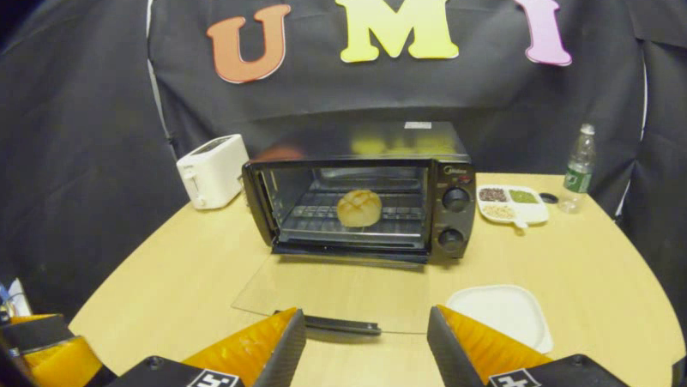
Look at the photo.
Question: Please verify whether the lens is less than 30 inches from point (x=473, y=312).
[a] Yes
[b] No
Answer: a

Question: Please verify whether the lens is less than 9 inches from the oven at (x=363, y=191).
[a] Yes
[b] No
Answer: b

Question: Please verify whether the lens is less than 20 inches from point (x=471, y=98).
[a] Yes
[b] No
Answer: b

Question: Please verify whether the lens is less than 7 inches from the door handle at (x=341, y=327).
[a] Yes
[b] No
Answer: b

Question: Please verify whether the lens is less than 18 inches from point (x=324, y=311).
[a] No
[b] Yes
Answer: b

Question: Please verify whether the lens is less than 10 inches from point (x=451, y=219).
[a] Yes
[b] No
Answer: b

